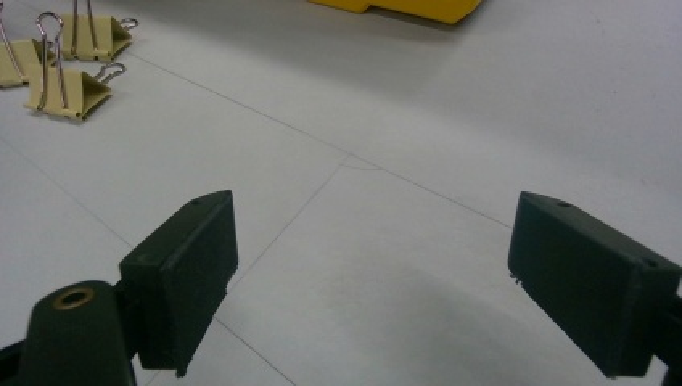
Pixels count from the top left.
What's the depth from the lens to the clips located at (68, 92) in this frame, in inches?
approx. 7.7 in
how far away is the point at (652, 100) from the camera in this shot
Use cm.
approx. 17.8 cm
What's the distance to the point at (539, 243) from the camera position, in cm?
approx. 8.4 cm
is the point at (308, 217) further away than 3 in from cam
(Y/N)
Y
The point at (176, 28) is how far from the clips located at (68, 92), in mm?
approx. 93 mm
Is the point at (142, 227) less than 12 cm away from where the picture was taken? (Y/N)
N
